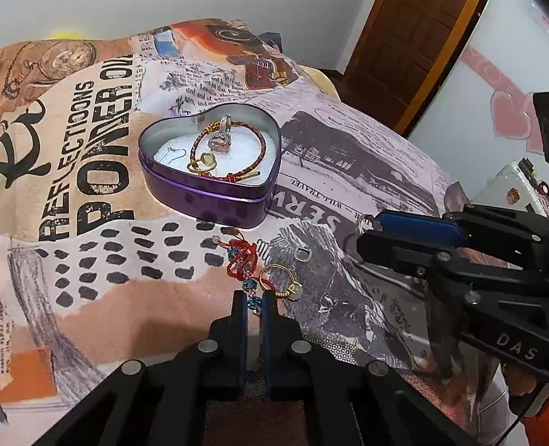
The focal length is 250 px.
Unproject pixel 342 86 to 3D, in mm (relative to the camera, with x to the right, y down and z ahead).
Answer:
(614, -1197, 1880)

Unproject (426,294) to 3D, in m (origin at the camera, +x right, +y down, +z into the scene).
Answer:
(0.103, 0.046, 0.140)

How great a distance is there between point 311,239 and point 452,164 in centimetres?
116.0

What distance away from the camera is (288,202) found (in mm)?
170

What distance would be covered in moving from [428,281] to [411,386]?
5.2cm

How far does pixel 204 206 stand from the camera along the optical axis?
0.468ft

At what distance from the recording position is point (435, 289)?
0.086 meters

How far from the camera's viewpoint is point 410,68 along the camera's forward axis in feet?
4.384

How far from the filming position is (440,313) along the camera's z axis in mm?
133

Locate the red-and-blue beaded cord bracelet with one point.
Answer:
[242,260]

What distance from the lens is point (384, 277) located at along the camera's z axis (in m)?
0.148

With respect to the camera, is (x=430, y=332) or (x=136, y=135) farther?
(x=136, y=135)

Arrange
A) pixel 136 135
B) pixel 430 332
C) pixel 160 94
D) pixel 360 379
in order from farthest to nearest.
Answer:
pixel 160 94 > pixel 136 135 > pixel 430 332 > pixel 360 379

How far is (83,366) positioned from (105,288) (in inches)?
1.64

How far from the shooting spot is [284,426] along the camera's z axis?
85 millimetres

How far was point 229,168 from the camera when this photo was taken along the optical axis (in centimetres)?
15.5

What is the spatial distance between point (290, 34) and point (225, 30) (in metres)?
1.223

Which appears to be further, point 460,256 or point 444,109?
point 444,109
